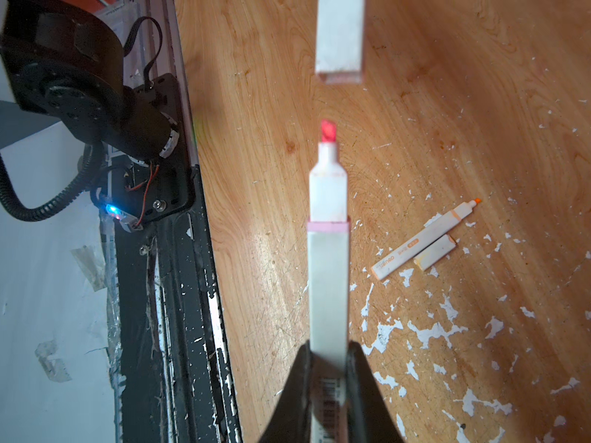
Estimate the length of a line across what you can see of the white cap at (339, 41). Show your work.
Physical size ≈ 1.3 cm
Edges: (316, 40), (363, 42)
Size in the image = √((363 − 316)² + (42 − 40)²) = 47 px
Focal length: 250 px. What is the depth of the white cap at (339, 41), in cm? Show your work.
Depth = focal length × physical size / size in the image = 250 × 1.3 / 47 = 6.9 cm
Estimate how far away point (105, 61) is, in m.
0.218
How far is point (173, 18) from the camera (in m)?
0.396
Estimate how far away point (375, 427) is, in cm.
5.9
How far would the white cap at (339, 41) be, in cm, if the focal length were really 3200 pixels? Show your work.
Depth = focal length × physical size / size in the image = 3200 × 1.3 / 47 = 88.5 cm
